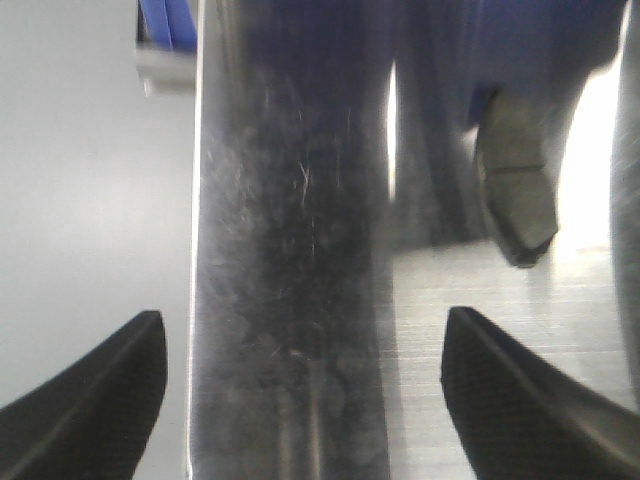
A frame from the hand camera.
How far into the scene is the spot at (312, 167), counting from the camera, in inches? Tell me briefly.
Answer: 12 in.
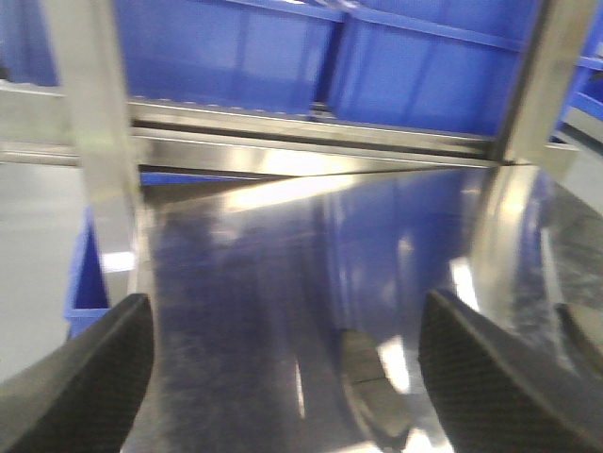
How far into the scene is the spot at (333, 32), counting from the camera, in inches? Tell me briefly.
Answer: 28 in.
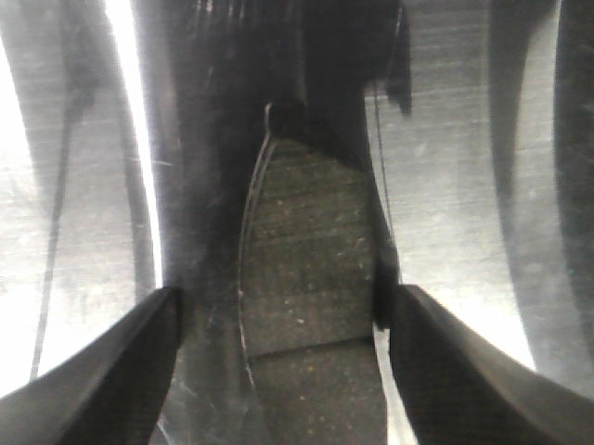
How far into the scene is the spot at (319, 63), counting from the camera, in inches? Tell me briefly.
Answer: 5 in.
